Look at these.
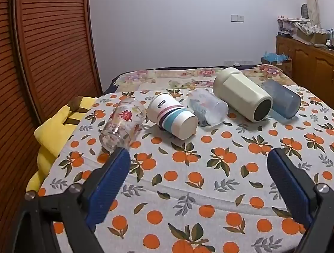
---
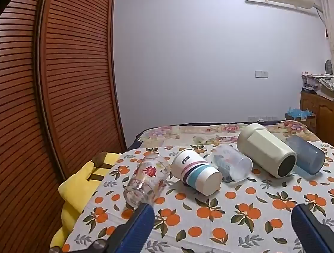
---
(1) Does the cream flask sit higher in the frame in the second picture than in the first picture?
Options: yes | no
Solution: no
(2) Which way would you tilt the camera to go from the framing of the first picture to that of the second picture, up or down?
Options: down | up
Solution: up
